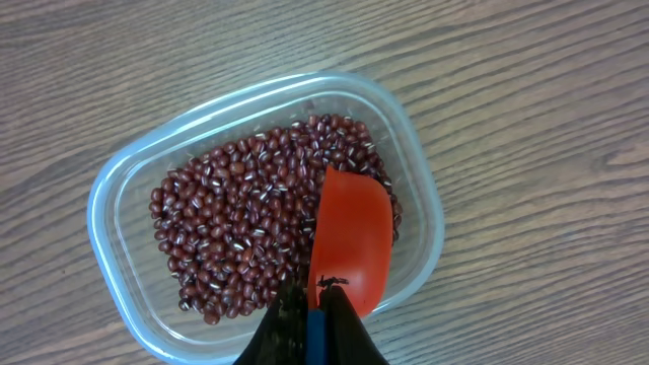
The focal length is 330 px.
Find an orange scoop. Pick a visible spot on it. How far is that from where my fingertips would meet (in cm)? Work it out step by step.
Where the fingertips would meet: at (320, 302), depth ≈ 9.5 cm
Orange scoop: at (352, 246), depth ≈ 12.2 cm
Ahead = object depth - fingertip depth = 12.2 - 9.5 = 2.7 cm
Right of the fingertips ≈ 1.2 cm
Down from the fingertips ≈ -1.1 cm
Straight-line distance = sqrt(ahead^2 + right^2 + down^2) = sqrt(2.7^2 + 1.2^2 + (-1.1)^2) = 3.2 cm
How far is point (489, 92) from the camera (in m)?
0.22
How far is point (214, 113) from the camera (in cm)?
14.5
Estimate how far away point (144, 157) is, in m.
0.15
